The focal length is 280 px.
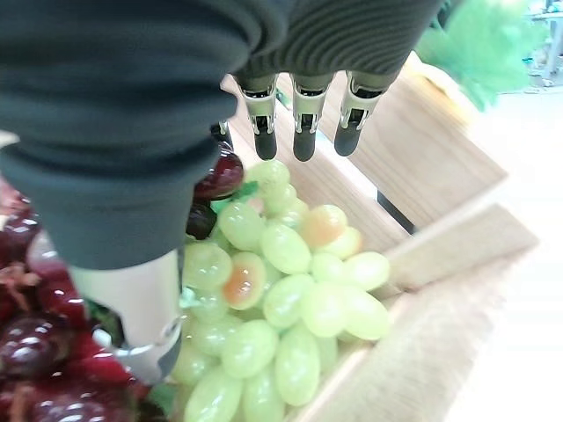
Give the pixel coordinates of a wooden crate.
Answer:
[414,167]

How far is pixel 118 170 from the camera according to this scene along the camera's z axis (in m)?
0.05

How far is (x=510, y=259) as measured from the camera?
0.14 metres

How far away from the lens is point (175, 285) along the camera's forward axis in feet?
0.25

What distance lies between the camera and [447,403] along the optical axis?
9.2 centimetres

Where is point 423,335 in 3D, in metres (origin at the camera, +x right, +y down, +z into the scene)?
(0.072, 0.052, 0.130)

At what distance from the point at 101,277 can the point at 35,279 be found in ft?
0.22

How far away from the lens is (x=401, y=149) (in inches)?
7.50

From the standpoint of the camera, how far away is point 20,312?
105mm

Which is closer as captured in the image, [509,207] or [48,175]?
[48,175]

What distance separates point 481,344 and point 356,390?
5.6 cm

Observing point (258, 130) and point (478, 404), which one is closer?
point (478, 404)

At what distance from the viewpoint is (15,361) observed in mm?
92

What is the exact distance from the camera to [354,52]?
0.07 metres

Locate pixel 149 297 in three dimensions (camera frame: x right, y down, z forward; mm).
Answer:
(-30, 19, 72)

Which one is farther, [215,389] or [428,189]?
[428,189]

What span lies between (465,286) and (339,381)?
0.08 meters

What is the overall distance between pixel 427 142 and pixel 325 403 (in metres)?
0.16
